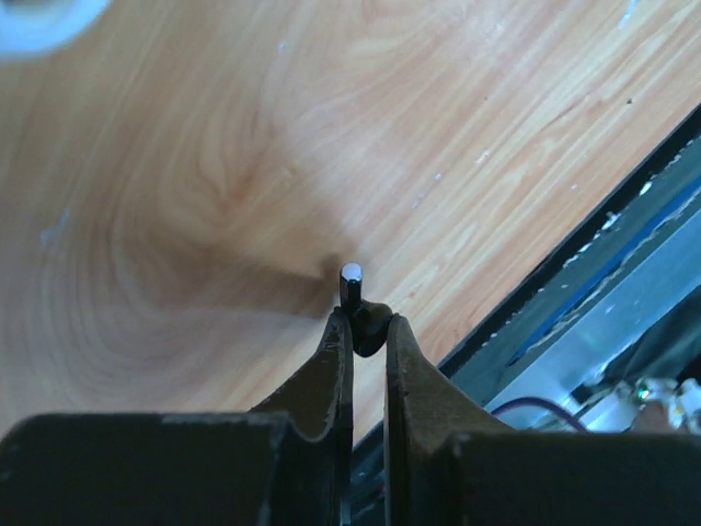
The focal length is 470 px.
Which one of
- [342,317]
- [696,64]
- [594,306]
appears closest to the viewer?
[342,317]

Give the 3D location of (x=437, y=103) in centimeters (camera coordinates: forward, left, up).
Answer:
(10.9, -2.0, 3.7)

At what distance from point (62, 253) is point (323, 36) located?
60mm

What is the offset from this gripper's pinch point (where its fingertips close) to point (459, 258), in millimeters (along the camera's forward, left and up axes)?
(25, -34, 21)

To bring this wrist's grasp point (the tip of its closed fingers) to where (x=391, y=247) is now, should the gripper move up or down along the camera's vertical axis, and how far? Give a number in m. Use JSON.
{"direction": "up", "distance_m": 0.024}

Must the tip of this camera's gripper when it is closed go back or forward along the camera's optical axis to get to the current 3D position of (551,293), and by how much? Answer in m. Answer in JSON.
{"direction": "forward", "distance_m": 0.125}

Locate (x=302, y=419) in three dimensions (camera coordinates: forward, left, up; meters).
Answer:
(0.074, 0.007, -0.024)

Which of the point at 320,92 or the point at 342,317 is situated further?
the point at 342,317

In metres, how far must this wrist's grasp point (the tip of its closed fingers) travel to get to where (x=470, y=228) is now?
0.05

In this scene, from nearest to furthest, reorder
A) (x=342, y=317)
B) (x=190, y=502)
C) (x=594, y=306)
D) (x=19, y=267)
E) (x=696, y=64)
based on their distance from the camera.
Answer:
(x=190, y=502), (x=19, y=267), (x=342, y=317), (x=696, y=64), (x=594, y=306)

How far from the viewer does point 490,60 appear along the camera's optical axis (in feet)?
0.35

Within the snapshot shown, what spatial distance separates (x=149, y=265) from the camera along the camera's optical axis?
0.323 feet

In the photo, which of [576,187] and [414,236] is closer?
[414,236]

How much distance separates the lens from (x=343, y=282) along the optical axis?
0.432 feet

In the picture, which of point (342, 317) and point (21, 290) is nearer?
point (21, 290)

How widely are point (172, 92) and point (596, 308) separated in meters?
0.37

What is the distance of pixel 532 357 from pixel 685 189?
154 mm

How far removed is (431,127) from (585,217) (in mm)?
136

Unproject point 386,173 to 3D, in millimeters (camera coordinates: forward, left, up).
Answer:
(118, -9, 22)

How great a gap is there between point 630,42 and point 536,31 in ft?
0.15

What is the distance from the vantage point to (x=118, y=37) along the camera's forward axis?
6.7cm

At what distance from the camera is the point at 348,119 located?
0.10 meters

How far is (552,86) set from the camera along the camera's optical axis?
128 millimetres

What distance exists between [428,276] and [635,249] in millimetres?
198

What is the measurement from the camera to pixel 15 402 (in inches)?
4.18

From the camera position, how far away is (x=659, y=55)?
147 mm

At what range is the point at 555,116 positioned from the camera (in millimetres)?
140
